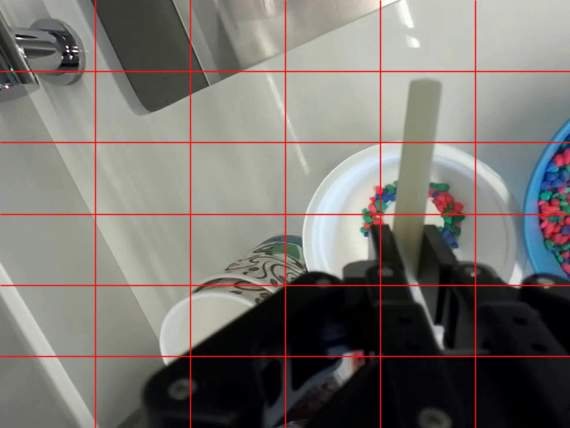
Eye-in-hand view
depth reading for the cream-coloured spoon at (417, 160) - 150mm
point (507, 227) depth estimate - 289mm
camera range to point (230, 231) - 408mm
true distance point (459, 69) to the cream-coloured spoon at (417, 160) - 194mm
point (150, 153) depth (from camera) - 406mm
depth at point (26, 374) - 373mm
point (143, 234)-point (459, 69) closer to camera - point (459, 69)
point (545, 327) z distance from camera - 91mm
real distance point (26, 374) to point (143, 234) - 147mm
